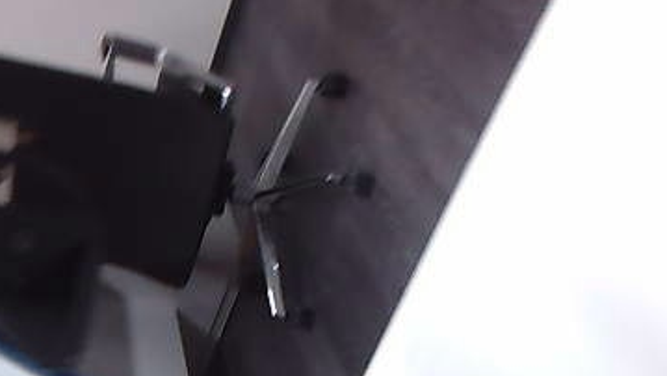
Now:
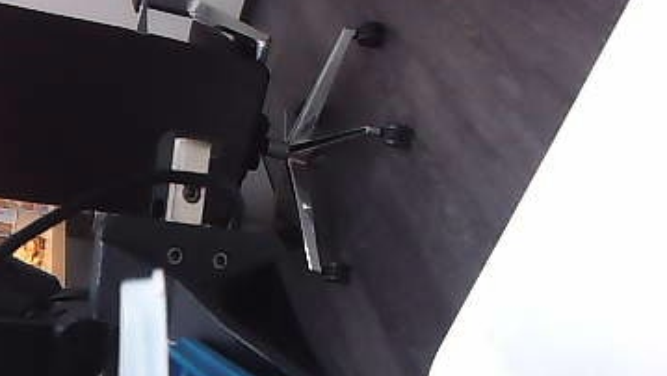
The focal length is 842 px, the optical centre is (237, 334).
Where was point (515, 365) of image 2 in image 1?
out of view
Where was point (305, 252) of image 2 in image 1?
[268, 297]
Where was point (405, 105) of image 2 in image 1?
[366, 153]
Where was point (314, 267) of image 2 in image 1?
[278, 312]
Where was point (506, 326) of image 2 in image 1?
[428, 346]
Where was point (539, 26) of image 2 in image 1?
[492, 78]
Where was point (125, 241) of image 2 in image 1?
moved
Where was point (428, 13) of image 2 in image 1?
[388, 66]
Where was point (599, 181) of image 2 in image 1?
[510, 201]
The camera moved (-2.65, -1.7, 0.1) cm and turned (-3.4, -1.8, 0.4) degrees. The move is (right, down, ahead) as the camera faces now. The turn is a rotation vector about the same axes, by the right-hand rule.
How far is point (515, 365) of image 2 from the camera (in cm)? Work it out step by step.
Same point in image 1: out of view, so can't triangulate
Estimated depth ≈ 44.2 cm
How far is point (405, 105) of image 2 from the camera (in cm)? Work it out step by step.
Same point in image 1: (366, 153)
Lens distortion: small
Without the rotation = (366, 153) rotated by (3.4, 1.8, -0.4) degrees = (394, 98)
Disparity in x = 394 - 405 = -11 px
Pixels from centre = 394 - 237 = 157 px
Depth = (focal length * move right - pixels from centre * move ahead) / disparity = (842 * (-2.65) - 157 * 0.1) / (-11) = (-2231.3 - 15.7) / (-11) = -2247 / (-11) = 204.3 cm
